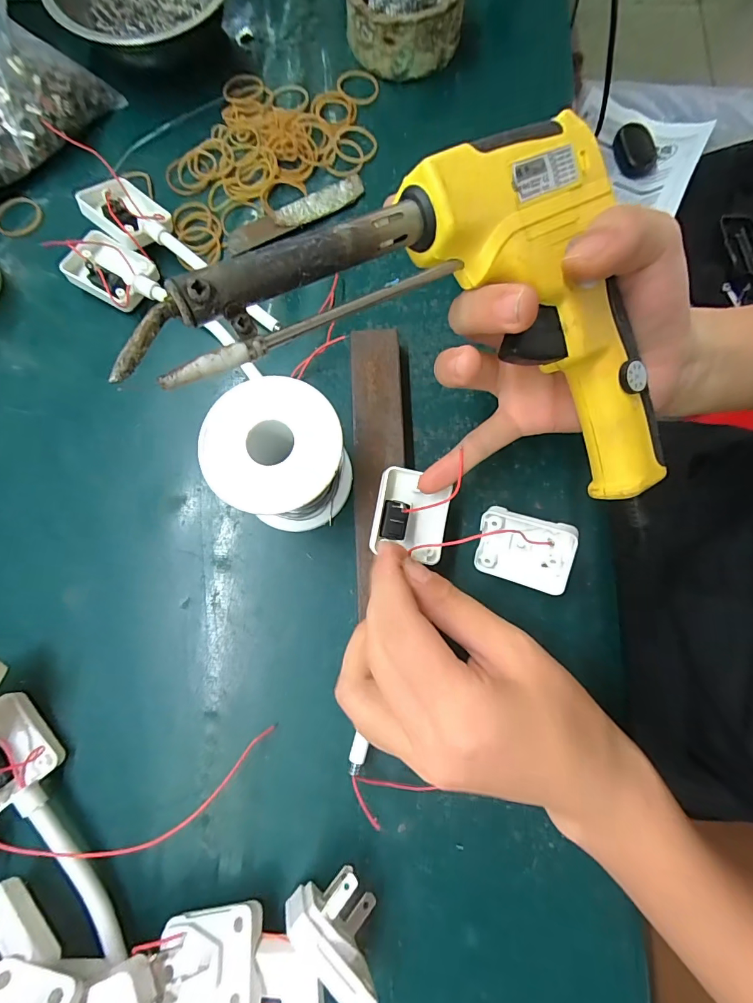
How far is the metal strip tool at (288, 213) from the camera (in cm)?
29.0
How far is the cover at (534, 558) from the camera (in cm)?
22.5
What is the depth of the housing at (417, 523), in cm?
22.6
